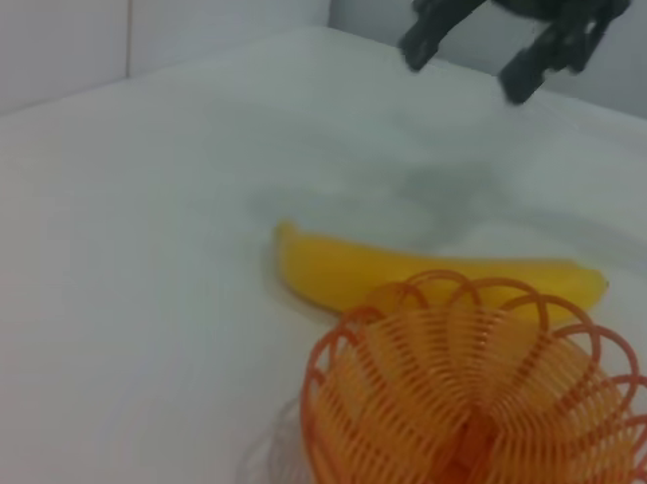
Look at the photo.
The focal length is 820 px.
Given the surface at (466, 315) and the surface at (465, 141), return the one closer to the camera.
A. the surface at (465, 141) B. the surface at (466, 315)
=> B.
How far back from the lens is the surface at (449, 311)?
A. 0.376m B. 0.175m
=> A.
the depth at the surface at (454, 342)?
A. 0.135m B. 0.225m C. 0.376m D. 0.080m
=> C.
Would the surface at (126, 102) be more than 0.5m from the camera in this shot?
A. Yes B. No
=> A.
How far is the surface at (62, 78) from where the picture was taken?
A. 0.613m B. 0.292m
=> A.
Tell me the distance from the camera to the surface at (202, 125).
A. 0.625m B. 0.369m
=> A.
